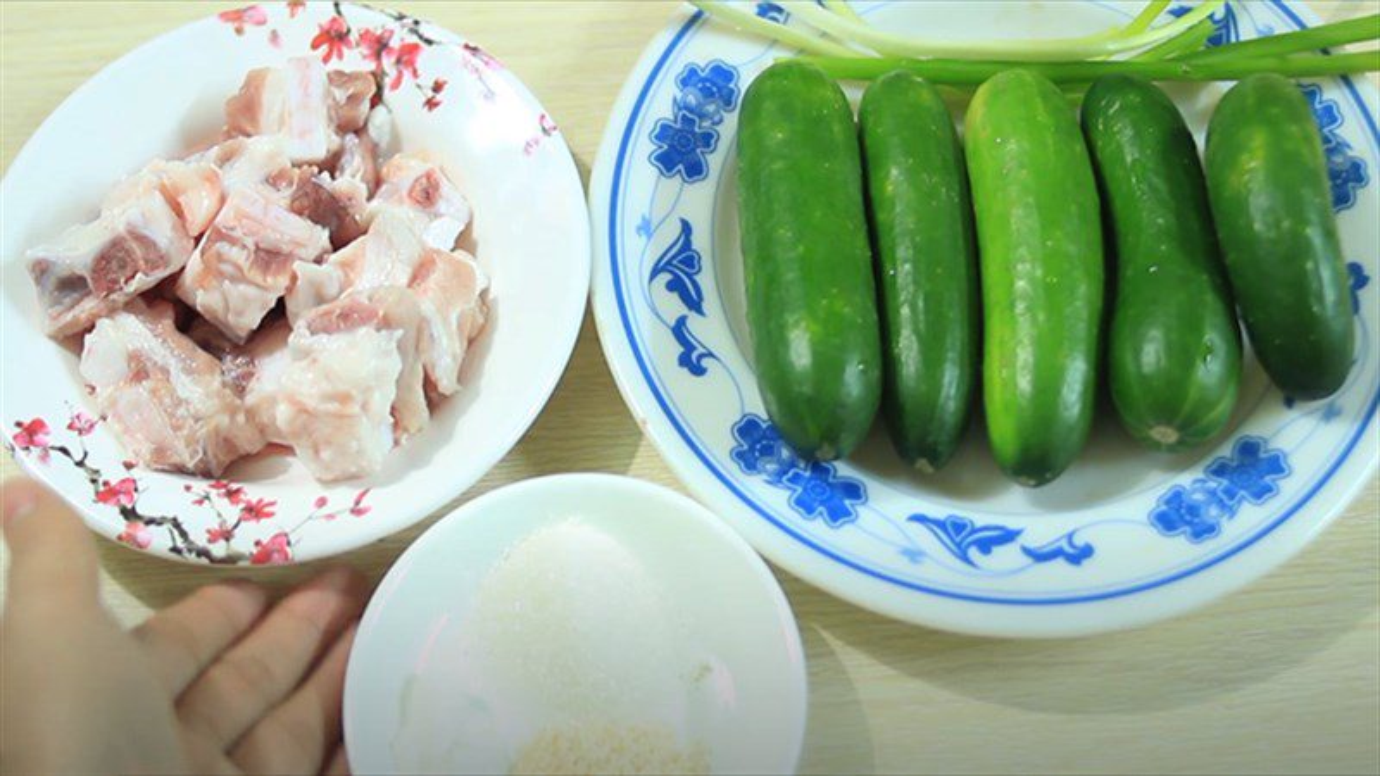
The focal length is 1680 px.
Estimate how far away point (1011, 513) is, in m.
0.54
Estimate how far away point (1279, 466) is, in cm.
53.0
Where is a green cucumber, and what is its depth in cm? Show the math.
Pixel: (1035, 273)
Opposite edges: (1025, 73), (1042, 483)
Size in pixels = √((1042 - 1025)² + (483 - 73)²) = 410 px
True size ≈ 13.0 cm
Depth = focal length × true size / size in pixels = 1680 × 13.0 / 410 = 53.3 cm
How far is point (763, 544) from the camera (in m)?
0.52
